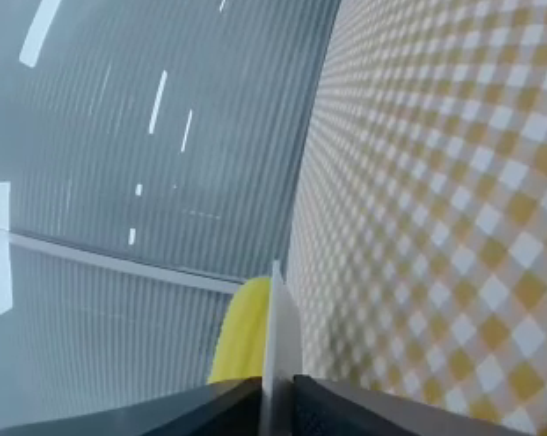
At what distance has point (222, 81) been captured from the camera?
622 millimetres

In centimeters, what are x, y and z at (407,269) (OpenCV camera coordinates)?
(7.5, 2.8, 13.7)

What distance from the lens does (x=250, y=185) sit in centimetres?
65.5

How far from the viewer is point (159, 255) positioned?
65.5cm

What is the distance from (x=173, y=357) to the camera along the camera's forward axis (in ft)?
2.243

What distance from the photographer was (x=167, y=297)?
667 mm

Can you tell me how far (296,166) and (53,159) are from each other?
65.0 cm

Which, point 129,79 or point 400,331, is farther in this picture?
point 129,79

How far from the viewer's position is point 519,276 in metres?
0.070

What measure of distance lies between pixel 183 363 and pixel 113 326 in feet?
0.761

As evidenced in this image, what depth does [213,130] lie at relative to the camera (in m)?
0.634

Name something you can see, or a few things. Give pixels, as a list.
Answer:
- corn [240, 326]

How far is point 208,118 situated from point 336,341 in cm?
59.0

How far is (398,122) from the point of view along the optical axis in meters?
0.182

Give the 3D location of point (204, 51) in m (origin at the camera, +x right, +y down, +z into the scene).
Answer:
(-0.170, -0.417, 0.609)

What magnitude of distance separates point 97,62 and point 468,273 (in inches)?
33.50

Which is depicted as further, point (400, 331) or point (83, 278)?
point (83, 278)

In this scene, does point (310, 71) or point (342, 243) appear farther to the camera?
point (310, 71)
